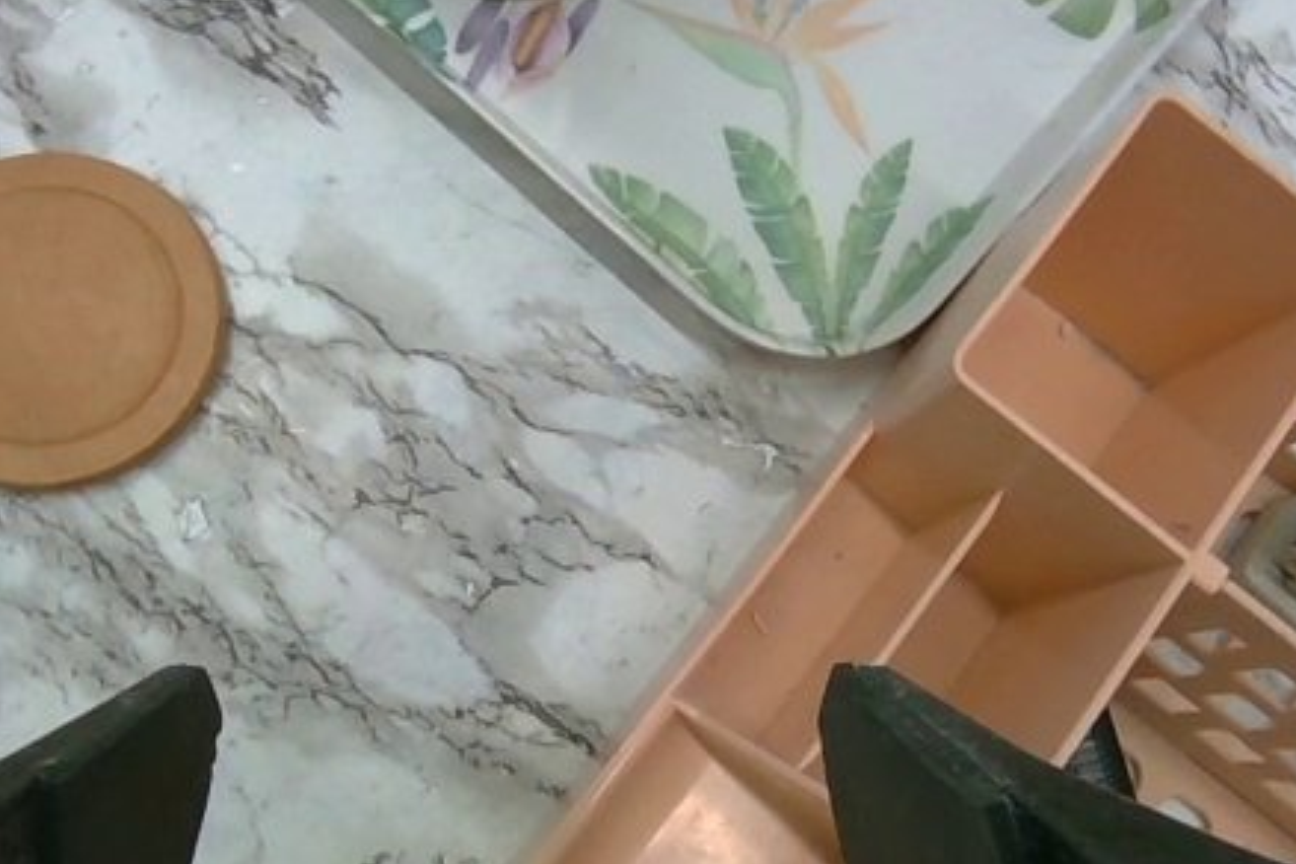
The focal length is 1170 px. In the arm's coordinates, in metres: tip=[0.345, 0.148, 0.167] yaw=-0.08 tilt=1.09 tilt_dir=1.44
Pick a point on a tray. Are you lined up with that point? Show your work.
Tray: at (791, 122)
Where the gripper would land, going straight down: (479, 736)
Gap right in the image ≈ 0.087 m
Gap up in the image ≈ 0.169 m
Image right, in the arm's axes = (cos(yaw), sin(yaw)) = (cos(-0.08), sin(-0.08)) = (0.997, -0.080)
Image up, in the arm's axes = (-sin(yaw), cos(yaw)) = (0.080, 0.997)
Move = gap right · image right + gap up · image up = 0.087 · (0.997, -0.080) + 0.169 · (0.080, 0.997) = (0.100, 0.162) m
New position = tip + move = (0.345, 0.148) + (0.100, 0.162) = (0.445, 0.310) m
Length of the move = √(0.100² + 0.162²) = 0.190 m
Lined up (within 0.02 m)? 0.190 ≥ 0.02, so no
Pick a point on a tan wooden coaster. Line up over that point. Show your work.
Tan wooden coaster: at (48, 318)
Where the gripper would land, going straight down: (479, 736)
Gap right in the image ≈ -0.111 m
Gap up in the image ≈ 0.105 m
Image right, in the arm's axes = (cos(yaw), sin(yaw)) = (cos(-0.08), sin(-0.08)) = (0.997, -0.080)
Image up, in the arm's axes = (-sin(yaw), cos(yaw)) = (0.080, 0.997)
Move = gap right · image right + gap up · image up = -0.111 · (0.997, -0.080) + 0.105 · (0.080, 0.997) = (-0.102, 0.114) m
New position = tip + move = (0.345, 0.148) + (-0.102, 0.114) = (0.243, 0.262) m
Length of the move = √((-0.102)² + 0.114²) = 0.153 m
Lined up to begin with (within 0.02 m)? 0.153 ≥ 0.02, so no
